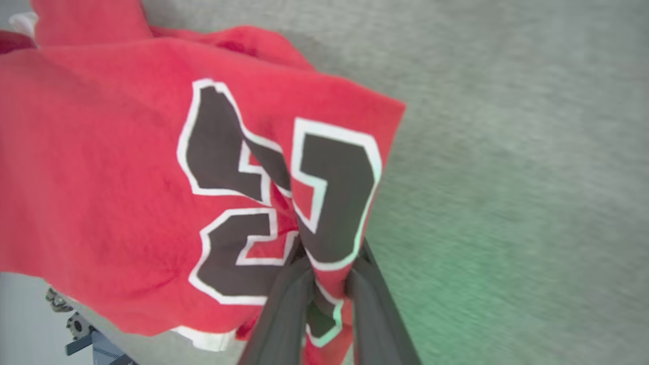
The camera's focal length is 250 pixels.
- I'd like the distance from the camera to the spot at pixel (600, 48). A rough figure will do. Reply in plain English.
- 92 mm from the camera.
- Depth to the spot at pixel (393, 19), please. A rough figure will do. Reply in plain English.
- 104 mm from the camera.
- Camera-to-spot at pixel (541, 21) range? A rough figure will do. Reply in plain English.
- It's 95 mm away.
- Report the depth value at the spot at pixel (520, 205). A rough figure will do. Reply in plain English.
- Roughly 100 mm from the viewpoint.
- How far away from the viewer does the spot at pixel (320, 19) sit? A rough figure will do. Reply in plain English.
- Roughly 109 mm from the viewpoint.
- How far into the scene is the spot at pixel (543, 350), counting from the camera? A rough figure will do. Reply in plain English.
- I'd estimate 103 mm.
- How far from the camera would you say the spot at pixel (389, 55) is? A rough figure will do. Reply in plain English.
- 105 mm from the camera.
